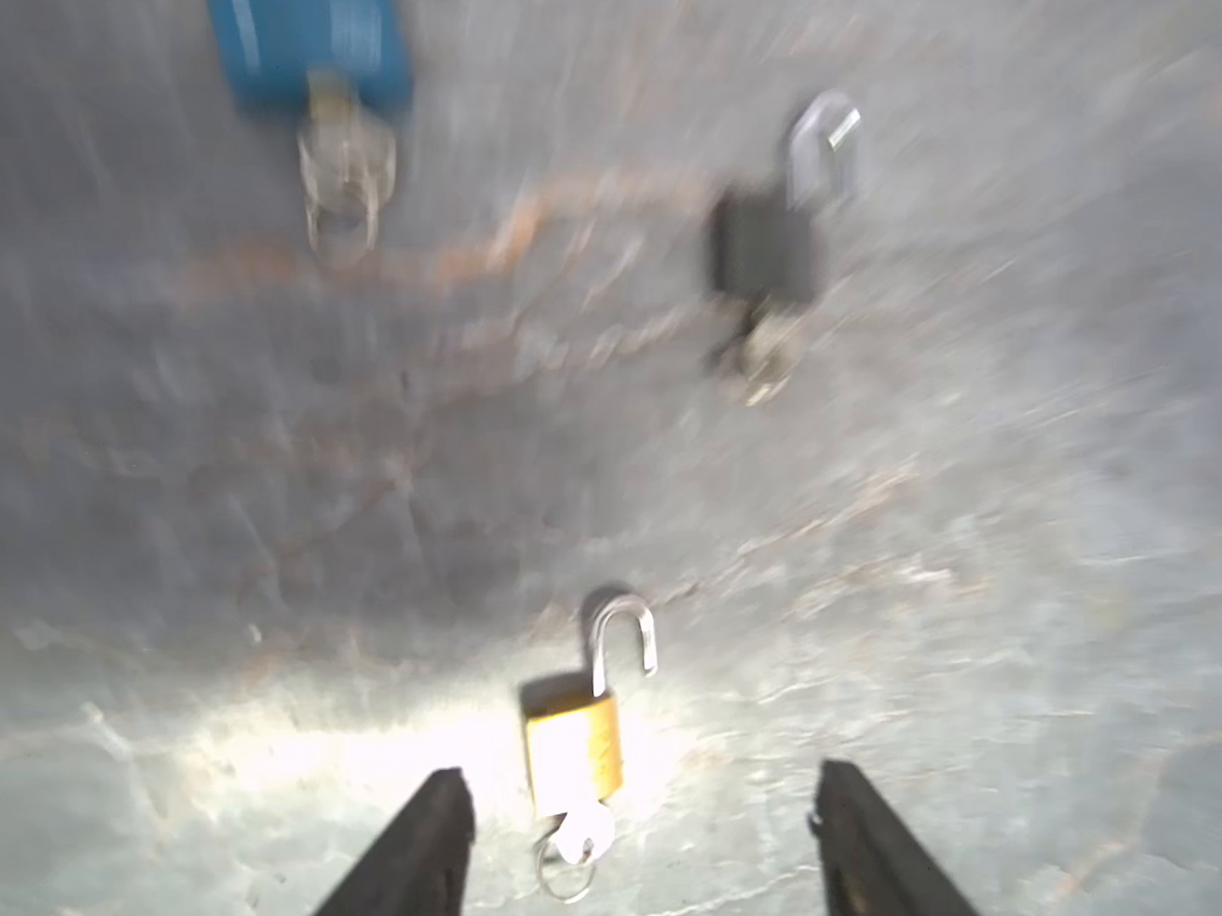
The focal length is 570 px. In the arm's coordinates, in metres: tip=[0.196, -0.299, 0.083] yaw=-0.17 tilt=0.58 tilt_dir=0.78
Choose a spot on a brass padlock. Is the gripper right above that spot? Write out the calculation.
Brass padlock: pixel (573, 733)
Spot straight below the gripper: (538, 675)
Error right in the image ≈ 0.010 m
Error up in the image ≈ -0.017 m
Image right, in the arm's axes = (cos(yaw), sin(yaw)) = (cos(-0.17), sin(-0.17)) = (0.986, -0.169)
Image up, in the arm's axes = (-sin(yaw), cos(yaw)) = (0.169, 0.986)
Move = error right × image right + error up × image up = 0.010 × (0.986, -0.169) + (-0.017) × (0.169, 0.986) = (0.007, -0.018) m
New position = tip + move = (0.196, -0.299) + (0.007, -0.018) = (0.203, -0.317) m
Distance to move = √(0.007² + (-0.018)²) = 0.019 m
Lined up (within 0.02 m)? 0.019 < 0.02, so yes
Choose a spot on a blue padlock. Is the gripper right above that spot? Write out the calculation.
Blue padlock: pixel (295, 26)
Spot straight below the gripper: (538, 675)
Error right in the image ≈ -0.054 m
Error up in the image ≈ 0.140 m
Image right, in the arm's axes = (cos(yaw), sin(yaw)) = (cos(-0.17), sin(-0.17)) = (0.986, -0.169)
Image up, in the arm's axes = (-sin(yaw), cos(yaw)) = (0.169, 0.986)
Move = error right × image right + error up × image up = -0.054 × (0.986, -0.169) + 0.140 × (0.169, 0.986) = (-0.030, 0.147) m
New position = tip + move = (0.196, -0.299) + (-0.030, 0.147) = (0.166, -0.152) m
Distance to move = √((-0.030)² + 0.147²) = 0.150 m
Lined up (within 0.02 m)? 0.150 ≥ 0.02, so no
